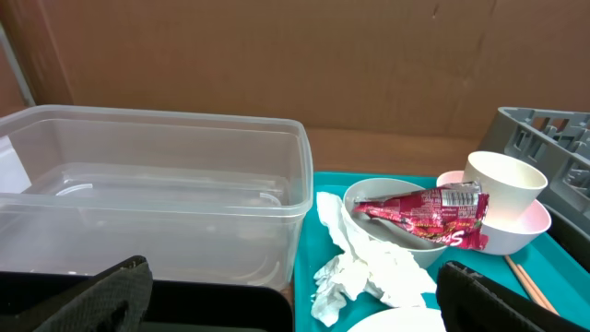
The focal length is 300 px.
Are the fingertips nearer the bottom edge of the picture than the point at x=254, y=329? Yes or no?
No
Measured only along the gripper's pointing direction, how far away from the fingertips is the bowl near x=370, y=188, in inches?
9.5
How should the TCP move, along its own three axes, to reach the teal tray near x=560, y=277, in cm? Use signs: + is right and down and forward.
28.1, 17.1, 16.1
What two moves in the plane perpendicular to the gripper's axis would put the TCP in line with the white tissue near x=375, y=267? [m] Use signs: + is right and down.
0.070, 0.121
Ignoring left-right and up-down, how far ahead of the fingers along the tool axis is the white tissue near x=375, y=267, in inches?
4.9
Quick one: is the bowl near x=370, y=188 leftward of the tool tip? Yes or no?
No
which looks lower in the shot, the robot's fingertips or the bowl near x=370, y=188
The robot's fingertips
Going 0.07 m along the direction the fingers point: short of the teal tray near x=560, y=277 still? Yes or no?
Yes
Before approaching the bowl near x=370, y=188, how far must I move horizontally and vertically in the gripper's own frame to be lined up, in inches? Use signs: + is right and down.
3.5, 4.3
